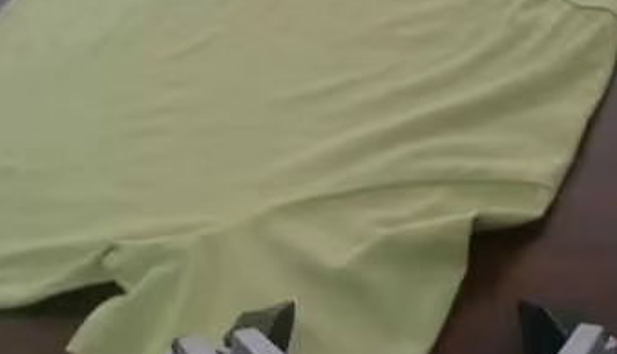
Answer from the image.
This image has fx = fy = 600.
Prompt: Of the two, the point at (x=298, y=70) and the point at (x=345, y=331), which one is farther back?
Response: point at (x=298, y=70)

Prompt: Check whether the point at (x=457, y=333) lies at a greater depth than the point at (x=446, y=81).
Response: no

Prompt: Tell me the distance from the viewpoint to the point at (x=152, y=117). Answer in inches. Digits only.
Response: 16.0

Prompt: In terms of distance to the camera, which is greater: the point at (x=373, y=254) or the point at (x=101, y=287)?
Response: point at (x=101, y=287)

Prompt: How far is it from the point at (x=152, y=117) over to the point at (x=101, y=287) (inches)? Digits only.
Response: 5.0

